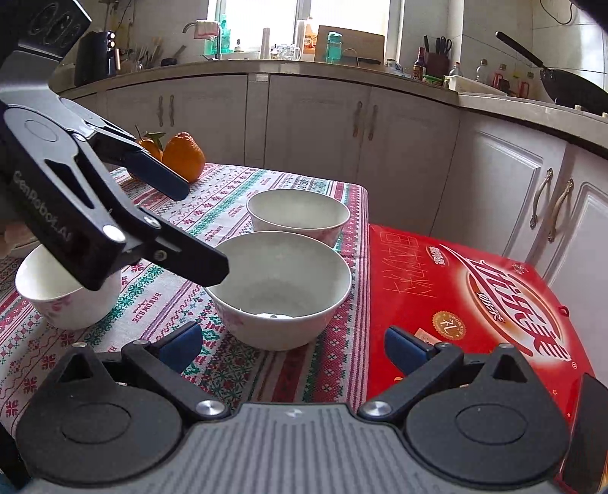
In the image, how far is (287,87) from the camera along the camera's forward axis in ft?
3.026

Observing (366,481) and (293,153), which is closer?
(366,481)

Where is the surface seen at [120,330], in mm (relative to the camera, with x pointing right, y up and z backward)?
(-144, -58, -197)

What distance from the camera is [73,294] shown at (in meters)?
0.151

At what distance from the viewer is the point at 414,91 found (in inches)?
32.36

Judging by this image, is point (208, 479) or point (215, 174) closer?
point (208, 479)

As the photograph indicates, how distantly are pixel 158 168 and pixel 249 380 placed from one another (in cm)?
16.1

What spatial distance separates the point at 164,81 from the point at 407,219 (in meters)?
1.210

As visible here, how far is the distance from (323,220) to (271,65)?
86.4 cm

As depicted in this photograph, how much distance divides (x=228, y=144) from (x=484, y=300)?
1.077m

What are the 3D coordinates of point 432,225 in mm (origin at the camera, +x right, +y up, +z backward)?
(604, 154, -1133)

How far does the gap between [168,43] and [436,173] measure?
164.6 cm

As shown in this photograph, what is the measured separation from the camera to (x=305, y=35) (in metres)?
1.140

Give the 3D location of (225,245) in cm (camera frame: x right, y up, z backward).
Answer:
(-5.6, 1.2, -22.5)

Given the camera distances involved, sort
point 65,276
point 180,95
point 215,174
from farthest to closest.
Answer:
point 180,95 → point 215,174 → point 65,276

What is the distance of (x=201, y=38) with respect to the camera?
3.502ft

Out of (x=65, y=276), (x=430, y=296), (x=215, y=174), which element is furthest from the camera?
(x=215, y=174)

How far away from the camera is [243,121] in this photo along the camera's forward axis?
102.1cm

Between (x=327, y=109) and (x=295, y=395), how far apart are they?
40.34 inches

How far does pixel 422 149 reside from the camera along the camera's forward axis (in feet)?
3.171

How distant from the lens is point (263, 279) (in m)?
0.246

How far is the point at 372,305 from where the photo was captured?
0.272 meters

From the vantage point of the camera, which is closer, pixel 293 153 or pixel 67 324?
pixel 67 324
